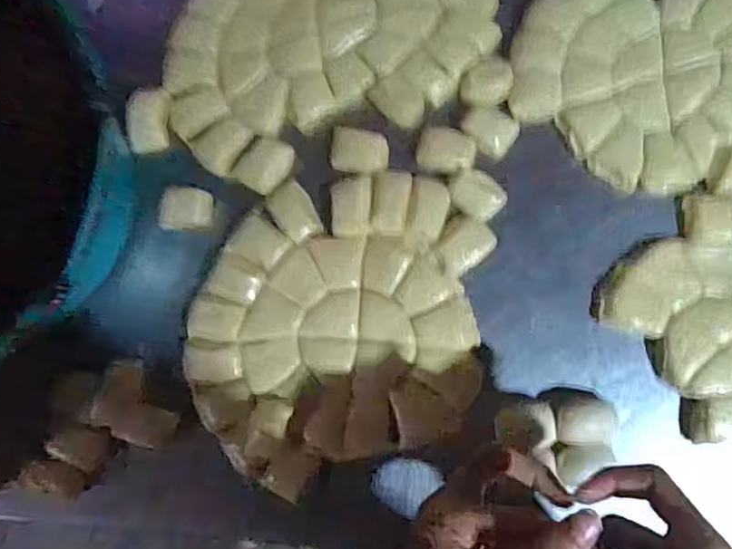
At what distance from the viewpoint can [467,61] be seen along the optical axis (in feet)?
1.506

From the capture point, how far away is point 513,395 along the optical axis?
1.460 feet

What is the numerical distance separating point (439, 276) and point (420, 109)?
0.435 ft

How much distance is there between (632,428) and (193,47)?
440mm

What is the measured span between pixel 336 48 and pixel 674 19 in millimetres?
267

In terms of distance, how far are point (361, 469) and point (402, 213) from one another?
193 mm

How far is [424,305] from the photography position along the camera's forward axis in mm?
447

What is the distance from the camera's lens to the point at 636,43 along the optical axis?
44.9cm

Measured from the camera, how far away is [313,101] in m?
0.465

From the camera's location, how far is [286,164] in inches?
18.37

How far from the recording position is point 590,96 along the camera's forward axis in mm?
449

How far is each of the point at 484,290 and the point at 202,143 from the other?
0.803 feet

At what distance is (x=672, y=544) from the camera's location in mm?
304

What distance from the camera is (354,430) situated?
0.449m

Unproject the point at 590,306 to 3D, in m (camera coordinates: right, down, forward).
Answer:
(0.171, 0.025, 0.446)

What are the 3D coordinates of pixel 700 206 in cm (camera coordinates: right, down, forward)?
(25.5, -5.2, 43.8)

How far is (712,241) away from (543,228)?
0.126 m

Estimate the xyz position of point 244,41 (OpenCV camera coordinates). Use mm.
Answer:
(-95, -183, 469)
